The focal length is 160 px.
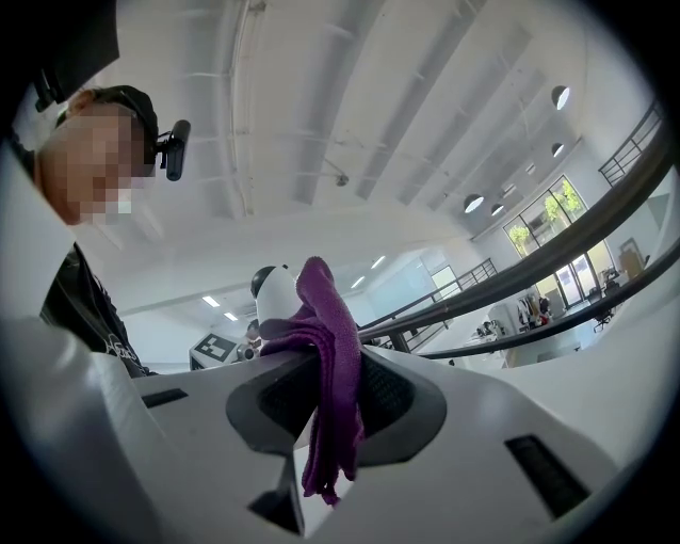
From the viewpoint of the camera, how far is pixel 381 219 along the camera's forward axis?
3985 mm

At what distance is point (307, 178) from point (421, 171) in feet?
9.964

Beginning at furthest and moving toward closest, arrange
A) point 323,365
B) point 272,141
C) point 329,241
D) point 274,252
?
1. point 329,241
2. point 274,252
3. point 272,141
4. point 323,365

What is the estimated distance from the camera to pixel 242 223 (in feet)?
8.586

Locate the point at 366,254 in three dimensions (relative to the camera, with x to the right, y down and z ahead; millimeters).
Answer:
(578, -389, 3511)

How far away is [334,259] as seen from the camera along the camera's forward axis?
3.209 metres

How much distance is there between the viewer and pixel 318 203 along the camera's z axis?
10.913 ft

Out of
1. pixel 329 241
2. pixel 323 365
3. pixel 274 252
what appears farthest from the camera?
pixel 329 241

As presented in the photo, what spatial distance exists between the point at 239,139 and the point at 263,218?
4.959ft

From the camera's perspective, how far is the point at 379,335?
1012 mm

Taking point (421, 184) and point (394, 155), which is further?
point (421, 184)

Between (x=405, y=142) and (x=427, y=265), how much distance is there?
4196 mm

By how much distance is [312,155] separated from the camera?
2310 millimetres

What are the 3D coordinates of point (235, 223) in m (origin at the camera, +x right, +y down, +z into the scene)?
(-1.914, -0.875, 2.560)

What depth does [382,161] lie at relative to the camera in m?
2.952

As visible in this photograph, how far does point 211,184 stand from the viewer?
1814 mm

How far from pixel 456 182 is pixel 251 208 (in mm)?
5721

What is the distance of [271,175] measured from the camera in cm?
230.0

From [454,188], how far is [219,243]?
643.9 centimetres

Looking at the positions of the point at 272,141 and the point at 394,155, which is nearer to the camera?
the point at 272,141

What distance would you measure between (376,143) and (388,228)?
2.042m

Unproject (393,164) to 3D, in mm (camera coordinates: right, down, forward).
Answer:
(1216, -2415, 3120)

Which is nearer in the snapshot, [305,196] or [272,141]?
[272,141]
